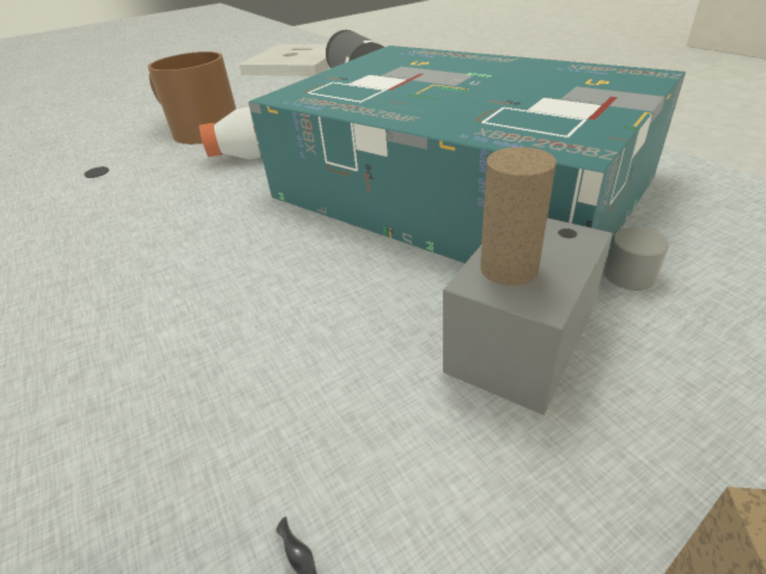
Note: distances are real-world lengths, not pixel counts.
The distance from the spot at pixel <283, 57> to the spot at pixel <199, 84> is 29 cm.
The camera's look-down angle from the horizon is 39 degrees.
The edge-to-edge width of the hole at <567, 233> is 1 cm.
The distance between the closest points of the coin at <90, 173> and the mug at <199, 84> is 8 cm.
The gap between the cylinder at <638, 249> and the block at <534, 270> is 3 cm.
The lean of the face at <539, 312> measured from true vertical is 90 degrees.
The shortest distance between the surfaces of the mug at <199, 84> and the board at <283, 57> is 18 cm.
